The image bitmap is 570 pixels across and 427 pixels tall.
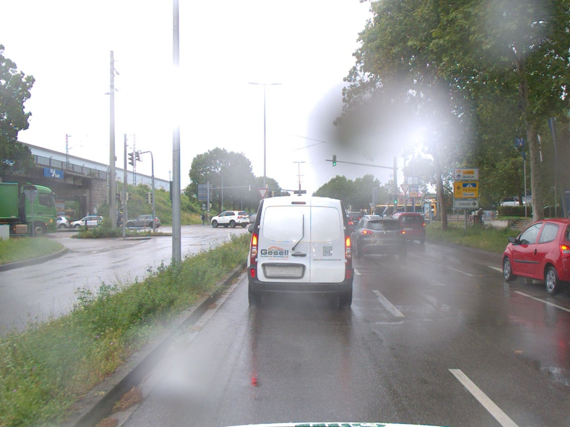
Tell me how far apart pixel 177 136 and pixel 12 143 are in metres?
14.9

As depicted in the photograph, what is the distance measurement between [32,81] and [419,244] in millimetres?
21818

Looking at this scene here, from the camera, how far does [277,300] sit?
8.83 metres

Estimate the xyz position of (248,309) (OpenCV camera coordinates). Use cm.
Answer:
(-56, 142, 891)

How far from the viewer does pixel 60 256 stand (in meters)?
25.3

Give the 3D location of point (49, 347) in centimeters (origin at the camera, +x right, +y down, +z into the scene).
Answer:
(-202, 110, 505)

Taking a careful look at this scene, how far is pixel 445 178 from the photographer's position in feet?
109

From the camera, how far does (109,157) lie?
42.7 m

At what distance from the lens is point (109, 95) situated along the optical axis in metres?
43.5

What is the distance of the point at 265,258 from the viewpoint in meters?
8.88

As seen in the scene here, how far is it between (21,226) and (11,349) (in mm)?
41359

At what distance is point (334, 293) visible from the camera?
28.9ft

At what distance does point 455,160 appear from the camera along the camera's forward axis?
41.1 meters

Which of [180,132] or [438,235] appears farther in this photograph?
[438,235]

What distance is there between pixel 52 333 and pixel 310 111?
4.75m

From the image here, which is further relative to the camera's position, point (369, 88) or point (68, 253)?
point (369, 88)

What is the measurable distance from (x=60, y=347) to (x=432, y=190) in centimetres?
3020

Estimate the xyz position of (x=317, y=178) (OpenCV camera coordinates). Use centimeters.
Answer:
(51, -52, 892)

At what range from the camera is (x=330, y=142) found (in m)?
8.84

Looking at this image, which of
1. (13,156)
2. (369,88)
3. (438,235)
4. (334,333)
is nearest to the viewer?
(334,333)

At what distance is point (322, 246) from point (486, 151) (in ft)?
114

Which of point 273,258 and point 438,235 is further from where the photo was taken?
point 438,235

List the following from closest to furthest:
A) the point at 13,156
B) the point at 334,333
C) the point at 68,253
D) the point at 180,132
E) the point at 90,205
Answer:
the point at 334,333, the point at 180,132, the point at 13,156, the point at 68,253, the point at 90,205
